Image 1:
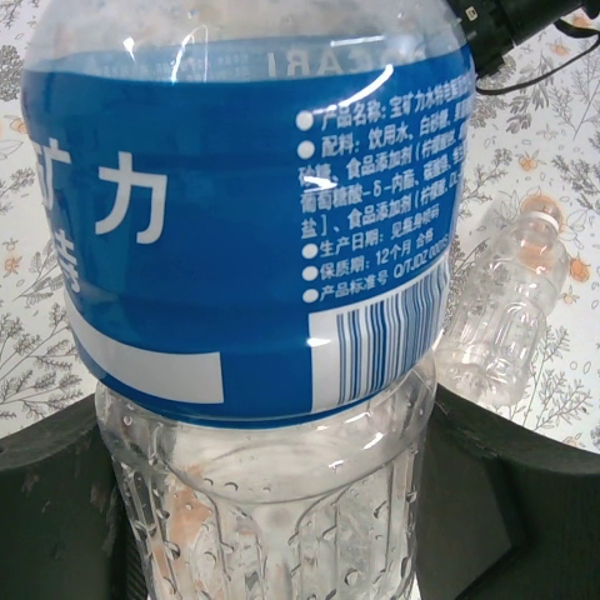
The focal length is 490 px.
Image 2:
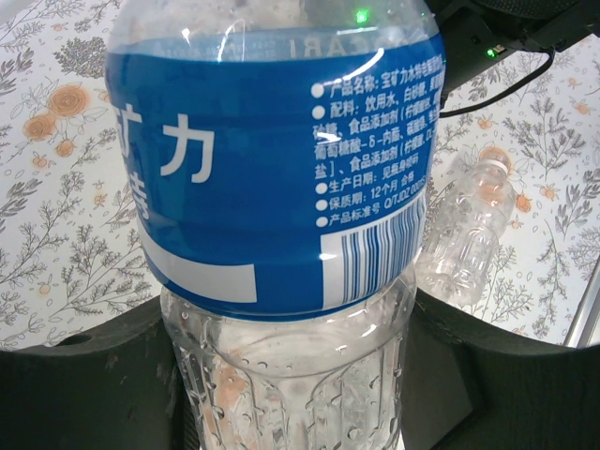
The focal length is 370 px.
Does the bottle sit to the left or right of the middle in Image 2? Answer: right
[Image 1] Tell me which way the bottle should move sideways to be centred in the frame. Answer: left
